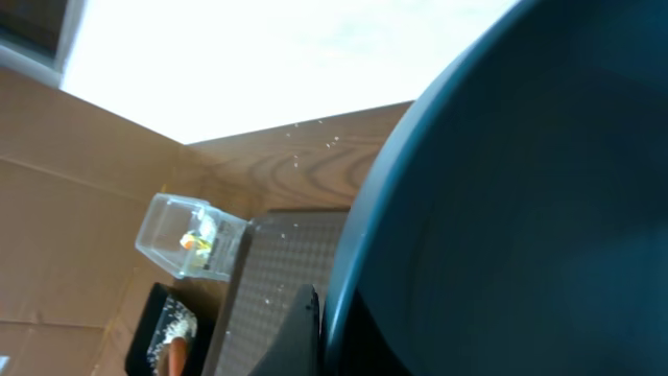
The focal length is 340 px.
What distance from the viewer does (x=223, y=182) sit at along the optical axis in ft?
2.594

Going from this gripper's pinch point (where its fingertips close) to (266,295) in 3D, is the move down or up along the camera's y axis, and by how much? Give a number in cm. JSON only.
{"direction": "down", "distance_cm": 13.3}

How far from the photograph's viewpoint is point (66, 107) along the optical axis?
3.049 ft

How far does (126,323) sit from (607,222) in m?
1.092

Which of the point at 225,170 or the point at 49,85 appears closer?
the point at 225,170

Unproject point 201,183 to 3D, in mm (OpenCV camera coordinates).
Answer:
(-337, -8, 885)

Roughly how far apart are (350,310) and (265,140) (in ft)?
2.173

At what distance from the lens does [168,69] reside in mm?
616

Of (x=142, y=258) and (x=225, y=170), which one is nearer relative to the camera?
(x=225, y=170)

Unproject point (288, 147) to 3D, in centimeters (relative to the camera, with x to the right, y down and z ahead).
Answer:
(-7.9, -7.2, 63.4)

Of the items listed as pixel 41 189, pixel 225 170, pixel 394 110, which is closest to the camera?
pixel 394 110

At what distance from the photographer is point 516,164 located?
122mm

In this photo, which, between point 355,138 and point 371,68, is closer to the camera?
point 371,68

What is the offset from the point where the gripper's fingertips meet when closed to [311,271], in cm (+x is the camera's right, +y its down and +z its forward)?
(-2.6, 8.2, 37.5)

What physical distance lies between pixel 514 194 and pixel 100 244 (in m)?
1.156

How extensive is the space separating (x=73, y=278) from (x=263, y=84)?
856mm

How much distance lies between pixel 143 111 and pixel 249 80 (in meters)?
0.530

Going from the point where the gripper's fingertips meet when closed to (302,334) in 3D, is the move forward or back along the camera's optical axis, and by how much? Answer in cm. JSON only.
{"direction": "back", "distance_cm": 2.5}

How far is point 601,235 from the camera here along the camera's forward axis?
14.0 cm

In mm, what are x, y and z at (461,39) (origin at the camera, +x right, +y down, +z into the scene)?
(124, -140, 319)

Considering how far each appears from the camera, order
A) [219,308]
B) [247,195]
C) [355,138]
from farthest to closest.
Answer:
[247,195] > [219,308] > [355,138]

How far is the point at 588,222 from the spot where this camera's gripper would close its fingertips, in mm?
116

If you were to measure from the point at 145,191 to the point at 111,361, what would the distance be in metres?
0.484

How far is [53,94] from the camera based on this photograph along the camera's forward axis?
0.910 m

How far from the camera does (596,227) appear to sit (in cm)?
13.9

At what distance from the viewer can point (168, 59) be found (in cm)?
58.0

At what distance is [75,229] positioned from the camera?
95.2 centimetres
